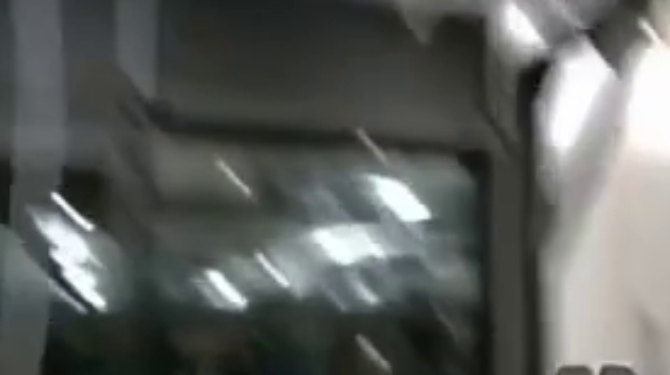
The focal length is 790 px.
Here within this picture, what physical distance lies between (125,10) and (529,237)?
1.41 m

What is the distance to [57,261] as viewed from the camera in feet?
7.86

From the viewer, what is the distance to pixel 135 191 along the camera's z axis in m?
2.40

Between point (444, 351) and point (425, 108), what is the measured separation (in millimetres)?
840

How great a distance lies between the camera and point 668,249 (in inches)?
104.94

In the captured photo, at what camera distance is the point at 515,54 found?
2.70 metres

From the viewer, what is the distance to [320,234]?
268.9 cm

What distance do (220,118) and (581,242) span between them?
1.25 meters

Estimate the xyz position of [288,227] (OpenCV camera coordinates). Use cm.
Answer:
(-13.9, 13.5, 267.1)

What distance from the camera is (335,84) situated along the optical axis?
2.58 metres

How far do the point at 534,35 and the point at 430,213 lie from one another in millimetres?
717

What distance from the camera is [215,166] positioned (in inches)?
103.90

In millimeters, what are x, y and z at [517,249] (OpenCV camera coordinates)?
(617, 208, 2613)

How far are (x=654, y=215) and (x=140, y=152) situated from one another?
1.70 m

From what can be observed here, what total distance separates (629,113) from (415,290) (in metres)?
1.00

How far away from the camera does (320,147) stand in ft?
8.72

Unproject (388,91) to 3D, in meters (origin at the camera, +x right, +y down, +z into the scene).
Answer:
(0.183, -0.310, 2.623)

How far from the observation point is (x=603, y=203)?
8.764ft
